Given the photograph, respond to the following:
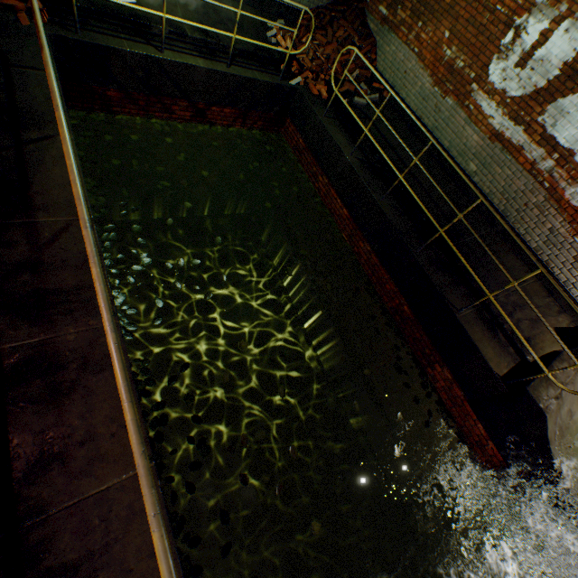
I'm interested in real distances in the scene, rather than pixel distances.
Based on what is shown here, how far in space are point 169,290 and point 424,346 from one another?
22.1 ft

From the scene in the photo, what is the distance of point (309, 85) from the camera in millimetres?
6895

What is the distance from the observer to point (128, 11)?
5.22 metres

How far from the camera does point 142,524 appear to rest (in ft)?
6.78

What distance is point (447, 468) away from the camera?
18.1ft

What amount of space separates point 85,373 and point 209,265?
7.06m

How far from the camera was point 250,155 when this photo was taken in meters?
7.95

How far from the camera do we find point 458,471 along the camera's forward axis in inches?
185

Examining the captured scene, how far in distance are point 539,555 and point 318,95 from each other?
32.1 feet

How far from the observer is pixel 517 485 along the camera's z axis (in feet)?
14.9

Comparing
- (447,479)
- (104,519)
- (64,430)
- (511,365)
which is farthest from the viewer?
(447,479)

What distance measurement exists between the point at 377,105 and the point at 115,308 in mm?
7668

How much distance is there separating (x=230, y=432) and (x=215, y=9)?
31.9 ft

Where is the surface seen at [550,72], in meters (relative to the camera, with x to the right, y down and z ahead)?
(4.47, -3.70, 4.94)

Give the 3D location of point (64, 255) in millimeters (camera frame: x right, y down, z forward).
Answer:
(-2158, -326, 2779)

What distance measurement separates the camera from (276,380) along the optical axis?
812 cm

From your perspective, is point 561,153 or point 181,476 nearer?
point 561,153

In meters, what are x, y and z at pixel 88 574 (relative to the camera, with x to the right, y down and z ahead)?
(-1.29, 1.83, 1.85)

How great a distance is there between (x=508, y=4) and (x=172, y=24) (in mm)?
6222

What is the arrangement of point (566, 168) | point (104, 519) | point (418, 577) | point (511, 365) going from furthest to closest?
1. point (418, 577)
2. point (566, 168)
3. point (511, 365)
4. point (104, 519)

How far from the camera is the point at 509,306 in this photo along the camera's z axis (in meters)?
5.28

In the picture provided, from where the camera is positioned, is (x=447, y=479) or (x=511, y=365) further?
(x=447, y=479)

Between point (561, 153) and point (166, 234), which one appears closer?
point (561, 153)
